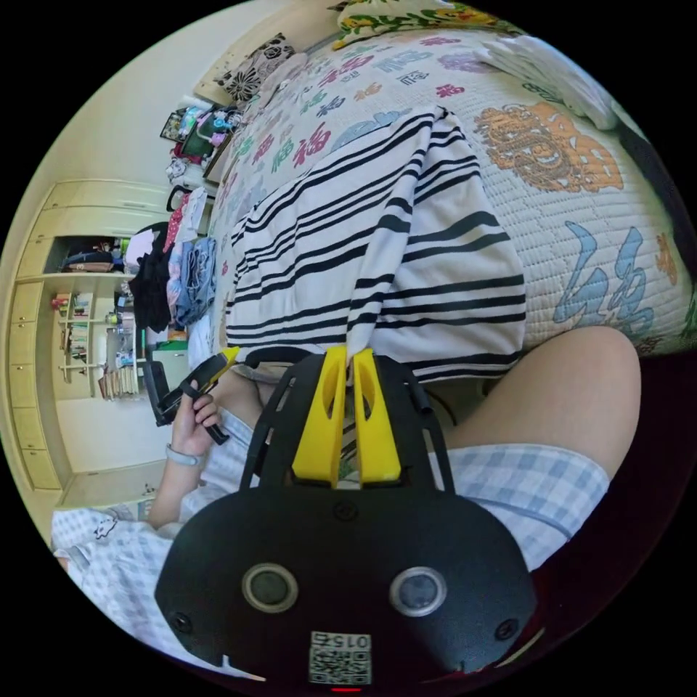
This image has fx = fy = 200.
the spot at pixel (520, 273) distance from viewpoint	4.5 inches.
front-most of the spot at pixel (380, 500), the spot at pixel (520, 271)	The spot at pixel (380, 500).
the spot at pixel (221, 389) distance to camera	16.0 inches.
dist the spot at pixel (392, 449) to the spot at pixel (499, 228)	6.9 inches.
